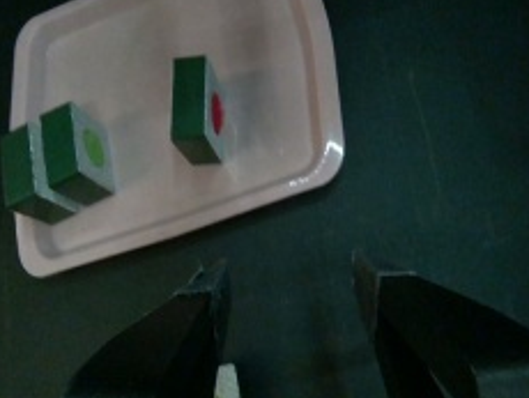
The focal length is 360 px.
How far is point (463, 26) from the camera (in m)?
0.236
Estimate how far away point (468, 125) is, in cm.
22.4
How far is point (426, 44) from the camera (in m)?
0.238
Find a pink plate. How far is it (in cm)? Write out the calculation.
Position in the image: (293, 40)
Edges: (4, 152), (331, 43)
Span in the image = sqrt((331 - 4)^2 + (152 - 43)^2) = 345 px
Physical span ≈ 22.5 cm
Distance = focal length * physical span / span in the image = 360 * 22.5 / 345 = 23.5 cm
